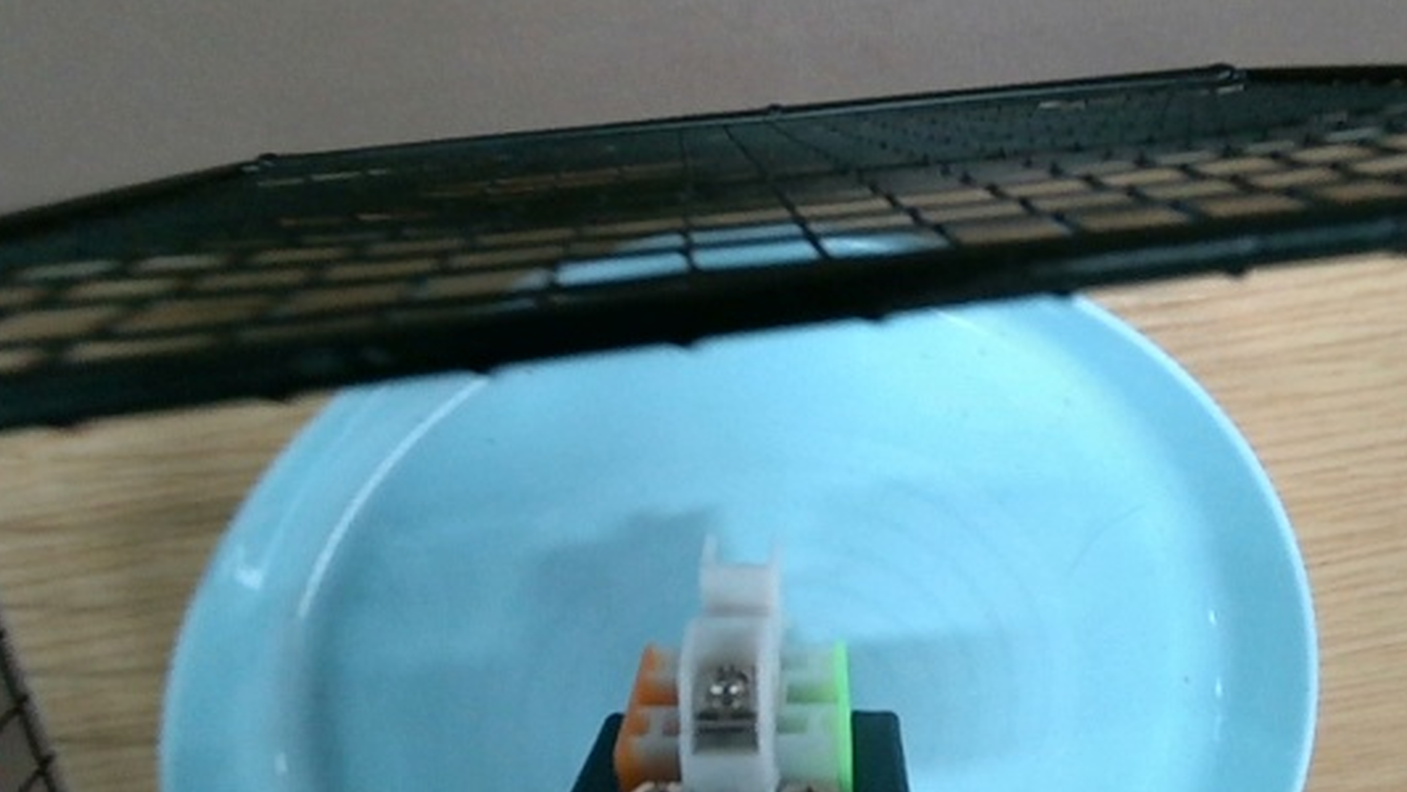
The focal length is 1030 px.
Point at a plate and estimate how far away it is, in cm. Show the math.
Location: (1004, 500)
Opposite edges: (190, 612), (1307, 606)
Span in pixels = √((1307 - 190)² + (612 - 606)²) = 1117 px
Physical span ≈ 18.7 cm
Distance from the camera = focal length · physical span / span in pixels = 1030 · 18.7 / 1117 = 17.2 cm
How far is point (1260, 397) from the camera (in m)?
0.21
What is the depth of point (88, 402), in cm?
9.8
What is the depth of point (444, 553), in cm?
17.2
